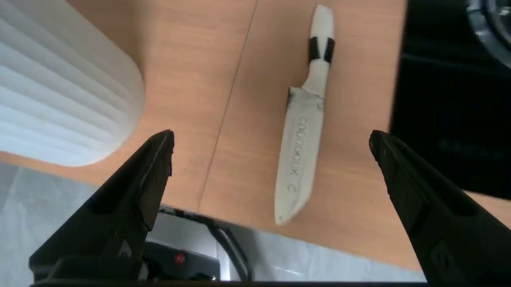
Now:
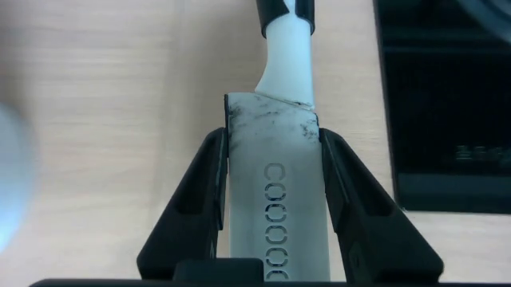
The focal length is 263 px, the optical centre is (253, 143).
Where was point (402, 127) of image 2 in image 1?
[403, 118]
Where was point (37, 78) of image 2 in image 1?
[151, 41]
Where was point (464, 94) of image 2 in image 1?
[458, 103]
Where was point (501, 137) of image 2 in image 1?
[478, 139]
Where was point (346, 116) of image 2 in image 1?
[363, 103]
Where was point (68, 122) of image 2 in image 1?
[169, 74]
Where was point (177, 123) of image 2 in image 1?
[242, 87]
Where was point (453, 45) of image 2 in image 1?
[460, 64]
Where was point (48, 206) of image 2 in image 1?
[151, 125]
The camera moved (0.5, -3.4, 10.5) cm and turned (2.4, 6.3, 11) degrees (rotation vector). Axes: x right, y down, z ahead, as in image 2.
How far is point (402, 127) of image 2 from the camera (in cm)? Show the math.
In image 1: (403, 118)
Lens distortion: small
Without the rotation = (403, 118) rotated by (-2.4, -6.3, -11) degrees = (360, 106)
Shift in x = 360 - 402 = -42 px
Pixels from centre = 360 - 253 = 107 px
Depth = (focal length · move right - pixels from centre · move ahead) / shift = (263 · 0.5 - 107 · 10.5) / (-42) = (131.5 - 1123.5) / (-42) = -992 / (-42) = 23.6 cm
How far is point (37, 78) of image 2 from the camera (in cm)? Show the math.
In image 1: (151, 41)
Lens distortion: small
Without the rotation = (151, 41) rotated by (-2.4, -6.3, -11) degrees = (100, 73)
Shift in x = 100 - 37 = 63 px
Pixels from centre = 100 - 253 = -153 px
Depth = (focal length · move right - pixels from centre · move ahead) / shift = (263 · 0.5 - (-153) · 10.5) / 63 = (131.5 - (-1606.5)) / 63 = 1738 / 63 = 27.6 cm
